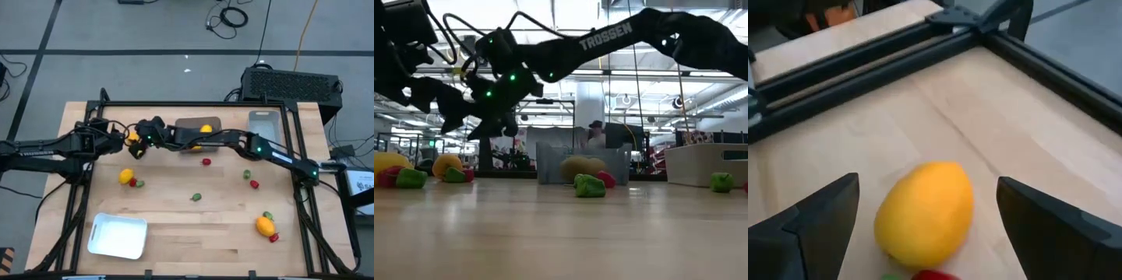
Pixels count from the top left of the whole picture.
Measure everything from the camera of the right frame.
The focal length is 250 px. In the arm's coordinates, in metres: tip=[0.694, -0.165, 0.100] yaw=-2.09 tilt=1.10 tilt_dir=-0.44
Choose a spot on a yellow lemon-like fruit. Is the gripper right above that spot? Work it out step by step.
Yellow lemon-like fruit: pixel (926, 214)
Going straight down, the gripper lands at: (938, 227)
Gap right in the picture: about -0.006 m
Gap up in the picture: about 0.007 m
Picture right, in the arm's axes = (cos(yaw), sin(yaw)) = (cos(-2.09), sin(-2.09)) = (-0.496, -0.868)
Picture up, in the arm's axes = (-sin(yaw), cos(yaw)) = (0.868, -0.496)
Move = gap right * picture right + gap up * picture up = -0.006 * (-0.496, -0.868) + 0.007 * (0.868, -0.496) = (0.009, 0.002) m
New position = tip + move = (0.694, -0.165) + (0.009, 0.002) = (0.703, -0.163) m
Distance to move = sqrt(0.009^2 + 0.002^2) = 0.009 m
Lined up (within 0.02 m)? 0.009 < 0.02, so yes
